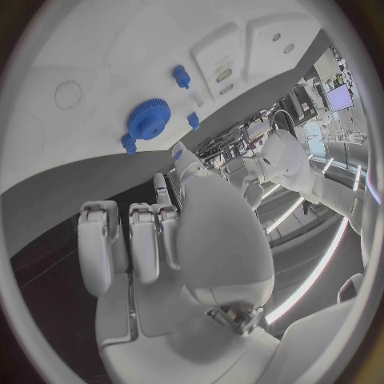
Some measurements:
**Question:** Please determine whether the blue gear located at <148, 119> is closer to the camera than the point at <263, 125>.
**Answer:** Yes

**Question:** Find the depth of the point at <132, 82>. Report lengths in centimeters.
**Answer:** Its depth is about 7.1 cm.

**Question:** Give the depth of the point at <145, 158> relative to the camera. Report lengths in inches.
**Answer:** It's 10.9 in away.

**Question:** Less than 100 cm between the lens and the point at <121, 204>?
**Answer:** Yes

